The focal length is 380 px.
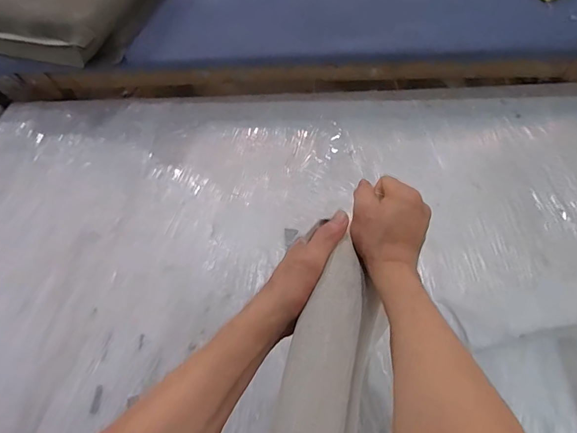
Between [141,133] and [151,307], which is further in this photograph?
[141,133]

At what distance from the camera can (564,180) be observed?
0.870 meters

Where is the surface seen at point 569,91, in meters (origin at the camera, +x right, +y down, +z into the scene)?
(0.820, -0.364, 1.002)

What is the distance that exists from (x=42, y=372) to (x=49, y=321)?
10.4 centimetres

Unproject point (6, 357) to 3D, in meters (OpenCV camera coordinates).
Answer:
(-0.564, 0.288, 0.865)

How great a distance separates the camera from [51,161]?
1.156m

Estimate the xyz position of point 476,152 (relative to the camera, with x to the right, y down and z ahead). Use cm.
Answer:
(50.0, -17.0, 94.8)

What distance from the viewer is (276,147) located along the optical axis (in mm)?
1057

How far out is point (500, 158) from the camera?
92.8cm

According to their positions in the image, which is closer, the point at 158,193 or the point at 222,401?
the point at 222,401

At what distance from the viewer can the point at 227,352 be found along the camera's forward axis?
0.359m

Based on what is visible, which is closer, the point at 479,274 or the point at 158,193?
the point at 479,274

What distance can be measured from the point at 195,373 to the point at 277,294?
3.87 inches

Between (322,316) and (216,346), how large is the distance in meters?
0.101

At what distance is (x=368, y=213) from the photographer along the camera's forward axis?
16.08 inches

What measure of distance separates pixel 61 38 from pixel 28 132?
0.312 meters

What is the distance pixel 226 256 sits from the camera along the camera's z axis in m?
0.923

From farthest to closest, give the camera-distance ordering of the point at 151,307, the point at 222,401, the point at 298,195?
the point at 298,195, the point at 151,307, the point at 222,401

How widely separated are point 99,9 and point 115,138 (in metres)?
0.341

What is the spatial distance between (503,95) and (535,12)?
0.835 feet

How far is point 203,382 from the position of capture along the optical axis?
34.8 cm

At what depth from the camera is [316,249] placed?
387 mm

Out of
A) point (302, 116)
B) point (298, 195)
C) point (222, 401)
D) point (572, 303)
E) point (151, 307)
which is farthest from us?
point (302, 116)
